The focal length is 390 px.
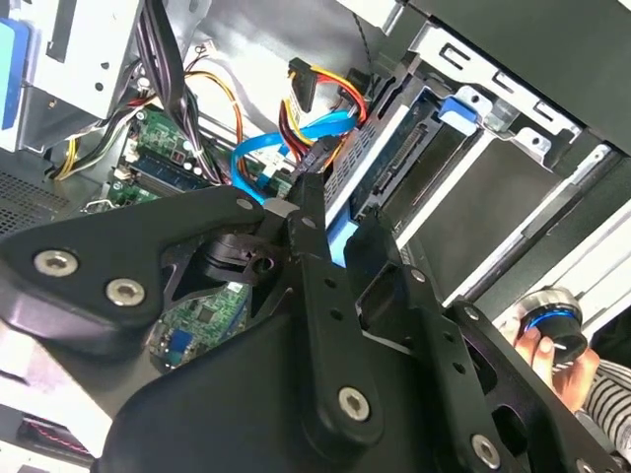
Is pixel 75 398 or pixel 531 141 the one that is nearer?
pixel 75 398

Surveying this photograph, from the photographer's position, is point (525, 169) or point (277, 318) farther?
point (525, 169)

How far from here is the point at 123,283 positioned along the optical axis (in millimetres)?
67

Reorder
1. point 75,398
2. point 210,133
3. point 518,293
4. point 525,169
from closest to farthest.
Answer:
1. point 75,398
2. point 518,293
3. point 525,169
4. point 210,133

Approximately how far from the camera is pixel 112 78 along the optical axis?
0.16m

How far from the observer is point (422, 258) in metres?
0.30

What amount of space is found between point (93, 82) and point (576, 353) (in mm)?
470

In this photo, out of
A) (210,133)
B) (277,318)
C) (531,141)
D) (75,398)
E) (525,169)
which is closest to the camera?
(75,398)

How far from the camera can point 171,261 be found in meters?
0.09

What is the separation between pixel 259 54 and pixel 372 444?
304 millimetres

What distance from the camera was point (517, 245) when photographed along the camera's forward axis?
0.19 m

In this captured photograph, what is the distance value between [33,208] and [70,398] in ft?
0.99

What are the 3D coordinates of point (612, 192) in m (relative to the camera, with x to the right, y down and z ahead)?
(0.131, -0.018, 0.169)

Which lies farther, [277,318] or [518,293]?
[518,293]

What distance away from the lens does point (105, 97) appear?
16.7cm

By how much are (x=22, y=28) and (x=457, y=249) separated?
0.25 meters

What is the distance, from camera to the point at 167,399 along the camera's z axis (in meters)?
0.06

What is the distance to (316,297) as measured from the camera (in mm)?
82

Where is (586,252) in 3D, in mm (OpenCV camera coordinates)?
(278, 18, 394)

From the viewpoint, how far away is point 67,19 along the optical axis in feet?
0.50

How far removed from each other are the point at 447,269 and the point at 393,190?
0.314ft

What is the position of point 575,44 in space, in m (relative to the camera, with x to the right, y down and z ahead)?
(0.095, -0.069, 0.141)

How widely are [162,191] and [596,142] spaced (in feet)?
0.99
